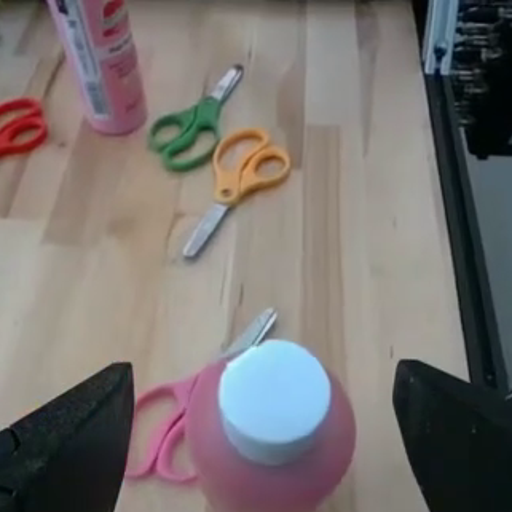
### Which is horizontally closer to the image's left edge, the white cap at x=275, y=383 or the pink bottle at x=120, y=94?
The pink bottle

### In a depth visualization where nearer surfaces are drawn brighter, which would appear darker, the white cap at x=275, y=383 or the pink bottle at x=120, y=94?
The pink bottle

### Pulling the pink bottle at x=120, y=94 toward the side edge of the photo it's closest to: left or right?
Left

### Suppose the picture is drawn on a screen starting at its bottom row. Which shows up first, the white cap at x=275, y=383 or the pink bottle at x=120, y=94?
The white cap

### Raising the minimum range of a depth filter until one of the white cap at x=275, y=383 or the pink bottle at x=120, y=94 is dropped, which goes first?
The white cap

